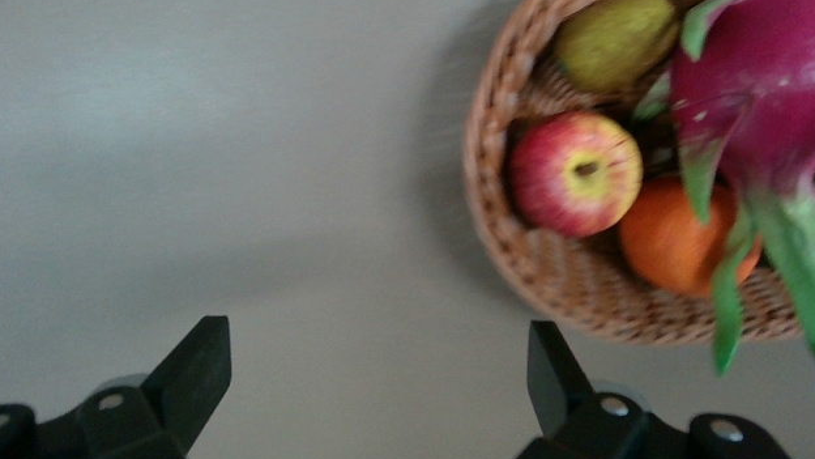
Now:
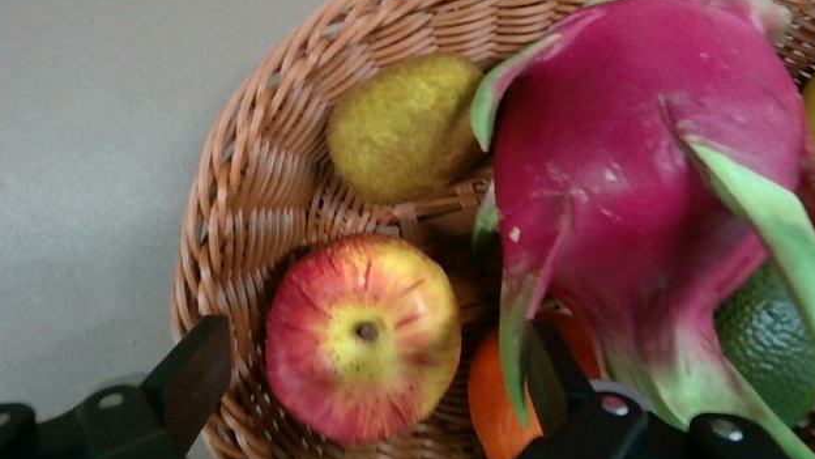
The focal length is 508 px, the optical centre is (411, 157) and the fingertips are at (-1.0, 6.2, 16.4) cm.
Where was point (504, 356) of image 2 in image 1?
[691, 187]
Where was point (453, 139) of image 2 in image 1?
[654, 51]
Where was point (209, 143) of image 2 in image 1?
[498, 44]
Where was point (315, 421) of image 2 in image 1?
[551, 219]
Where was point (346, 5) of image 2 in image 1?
out of view
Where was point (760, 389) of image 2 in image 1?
out of view
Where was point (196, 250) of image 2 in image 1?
[487, 109]
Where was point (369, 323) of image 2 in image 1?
[591, 163]
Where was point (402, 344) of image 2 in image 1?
[611, 177]
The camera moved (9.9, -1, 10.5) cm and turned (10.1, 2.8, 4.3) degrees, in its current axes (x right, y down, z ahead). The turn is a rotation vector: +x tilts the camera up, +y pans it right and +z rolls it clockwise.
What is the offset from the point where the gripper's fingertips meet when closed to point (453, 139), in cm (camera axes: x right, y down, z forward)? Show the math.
In image 1: (654, 51)
Lens distortion: small
With the camera's turn undone = (654, 51) rotated by (-10.1, -2.8, -4.3) degrees = (614, 127)
Parallax in x = 614 - 453 = 161 px
Pixels from centre = 614 - 411 = 203 px
Depth = (focal length * move right - pixels from centre * move ahead) / parallax = (508 * 9.9 - 203 * 10.5) / 161 = (5029.2 - 2131.5) / 161 = 2897.7 / 161 = 18.0 cm
Right of the camera = (x - centre x) * depth / focal length = (453 - 411) * 18.0 / 508 = 1.5 cm
Down from the camera = (y - centre y) * depth / focal length = (139 - 157) * 18.0 / 508 = -0.6 cm
Offset = (right, down, depth) - fingertips = (1.5, -0.6, 18.0) - (-1.0, 6.2, 16.4) = (2.5, -6.8, 1.6) cm
Would closing now pinch that exact spot? no
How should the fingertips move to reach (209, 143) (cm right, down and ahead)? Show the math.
In image 1: (498, 44)
Lens distortion: small
With the camera's turn undone = (498, 44) rotated by (-10.1, -2.8, -4.3) degrees = (466, 131)
Parallax in x = 466 - 209 = 257 px
Pixels from centre = 466 - 411 = 55 px
Depth = (focal length * move right - pixels from centre * move ahead) / parallax = (508 * 9.9 - 55 * 10.5) / 257 = (5029.2 - 577.5) / 257 = 4451.7 / 257 = 17.3 cm
Right of the camera = (x - centre x) * depth / focal length = (209 - 411) * 17.3 / 508 = -6.9 cm
Down from the camera = (y - centre y) * depth / focal length = (143 - 157) * 17.3 / 508 = -0.5 cm
Offset = (right, down, depth) - fingertips = (-6.9, -0.5, 17.3) - (-1.0, 6.2, 16.4) = (-5.9, -6.7, 0.9) cm
Would closing now pinch that exact spot? no
